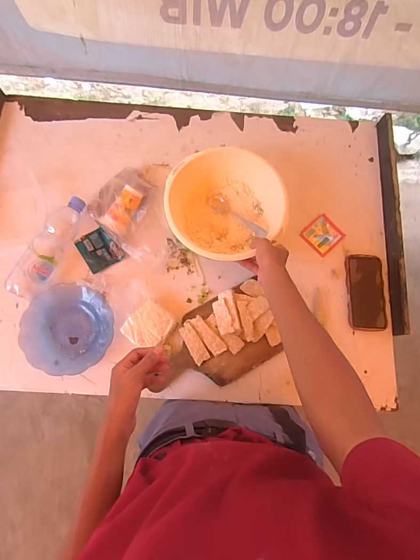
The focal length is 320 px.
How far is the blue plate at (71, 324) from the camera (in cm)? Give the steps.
Edge pixels: (19, 329), (114, 329)
Actual size ≈ 19.5 cm
Size in the image = 114 − 19 = 95 px
Distance from the camera = focal length × actual size ÷ size in the image = 320 × 19.5 ÷ 95 = 65.7 cm
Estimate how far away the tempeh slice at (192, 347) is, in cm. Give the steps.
Edge pixels: (183, 323), (205, 361)
Actual size ≈ 8.8 cm
Size in the image = √((205 − 183)² + (361 − 323)²) = 44 px
Distance from the camera = focal length × actual size ÷ size in the image = 320 × 8.8 ÷ 44 = 64.0 cm
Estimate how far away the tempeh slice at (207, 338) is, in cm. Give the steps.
Edge pixels: (195, 317), (221, 353)
Actual size ≈ 9.4 cm
Size in the image = √((221 − 195)² + (353 − 317)²) = 44 px
Distance from the camera = focal length × actual size ÷ size in the image = 320 × 9.4 ÷ 44 = 68.4 cm
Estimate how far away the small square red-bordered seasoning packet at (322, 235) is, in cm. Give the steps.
Edge pixels: (309, 223), (334, 248)
Actual size ≈ 8.1 cm
Size in the image = √((334 − 309)² + (248 − 223)²) = 35 px
Distance from the camera = focal length × actual size ÷ size in the image = 320 × 8.1 ÷ 35 = 74.1 cm
